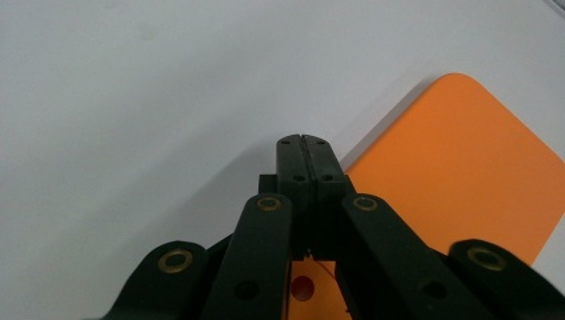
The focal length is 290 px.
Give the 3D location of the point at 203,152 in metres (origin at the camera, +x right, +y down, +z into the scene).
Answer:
(-0.031, -0.003, 0.114)

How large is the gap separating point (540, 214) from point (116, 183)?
16.8cm

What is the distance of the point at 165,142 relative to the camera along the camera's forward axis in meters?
0.11

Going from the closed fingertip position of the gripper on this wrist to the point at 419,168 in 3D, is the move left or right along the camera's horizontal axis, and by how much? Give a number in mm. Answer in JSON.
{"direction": "right", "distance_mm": 44}

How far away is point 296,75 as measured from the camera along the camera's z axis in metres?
0.13

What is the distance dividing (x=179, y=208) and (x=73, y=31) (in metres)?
0.09

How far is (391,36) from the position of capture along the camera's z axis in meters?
0.14

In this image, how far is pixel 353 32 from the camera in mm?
140

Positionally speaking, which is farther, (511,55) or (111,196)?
(511,55)

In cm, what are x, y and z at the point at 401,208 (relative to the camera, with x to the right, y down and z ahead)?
(4.5, 1.8, 10.8)

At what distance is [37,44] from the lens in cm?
11.5

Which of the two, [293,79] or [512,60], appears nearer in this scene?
[293,79]

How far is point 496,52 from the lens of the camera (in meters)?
0.15

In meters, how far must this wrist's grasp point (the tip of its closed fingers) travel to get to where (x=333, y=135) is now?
0.02

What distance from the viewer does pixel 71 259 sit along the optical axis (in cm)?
9.8

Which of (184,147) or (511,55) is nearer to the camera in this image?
(184,147)

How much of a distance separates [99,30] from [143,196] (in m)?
0.07

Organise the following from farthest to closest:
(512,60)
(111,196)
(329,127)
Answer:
(512,60), (329,127), (111,196)

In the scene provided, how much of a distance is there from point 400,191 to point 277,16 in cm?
9.6

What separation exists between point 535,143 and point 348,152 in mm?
83

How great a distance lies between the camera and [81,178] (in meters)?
0.10

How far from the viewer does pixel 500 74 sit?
0.485ft

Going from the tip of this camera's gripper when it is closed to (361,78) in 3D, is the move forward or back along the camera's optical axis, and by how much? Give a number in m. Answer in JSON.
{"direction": "forward", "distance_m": 0.023}

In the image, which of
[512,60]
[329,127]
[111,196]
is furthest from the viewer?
[512,60]

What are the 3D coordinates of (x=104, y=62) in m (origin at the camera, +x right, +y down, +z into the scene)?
(-0.073, -0.040, 0.118)

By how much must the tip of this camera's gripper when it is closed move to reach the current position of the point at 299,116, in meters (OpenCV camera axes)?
(-0.003, -0.021, 0.013)

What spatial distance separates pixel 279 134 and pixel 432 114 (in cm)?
6.5
